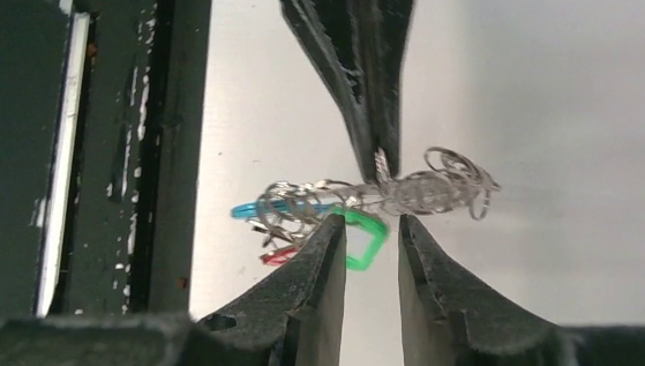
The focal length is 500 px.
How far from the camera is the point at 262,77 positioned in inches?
14.58

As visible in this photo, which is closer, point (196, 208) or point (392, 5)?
point (392, 5)

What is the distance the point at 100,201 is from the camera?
0.364 metres

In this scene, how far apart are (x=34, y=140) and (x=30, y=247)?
75mm

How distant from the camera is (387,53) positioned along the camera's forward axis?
149 mm

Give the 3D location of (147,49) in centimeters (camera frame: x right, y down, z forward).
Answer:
(-12.8, -9.9, 37.8)

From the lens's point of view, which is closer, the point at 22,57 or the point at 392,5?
the point at 392,5

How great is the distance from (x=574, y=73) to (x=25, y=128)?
1.314 feet

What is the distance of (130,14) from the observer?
15.08 inches

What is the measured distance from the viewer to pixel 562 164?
1.128 feet

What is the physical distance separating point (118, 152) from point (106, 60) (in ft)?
0.231

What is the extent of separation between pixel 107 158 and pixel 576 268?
0.340 m

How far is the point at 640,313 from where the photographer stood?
324 millimetres

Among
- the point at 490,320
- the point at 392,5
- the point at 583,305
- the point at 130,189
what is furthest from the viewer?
the point at 130,189

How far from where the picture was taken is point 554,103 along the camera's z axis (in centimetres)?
35.1

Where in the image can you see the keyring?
[425, 193]

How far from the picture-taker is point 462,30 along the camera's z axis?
0.364 metres

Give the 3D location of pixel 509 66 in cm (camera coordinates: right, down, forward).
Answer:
(14.1, -8.8, 35.8)
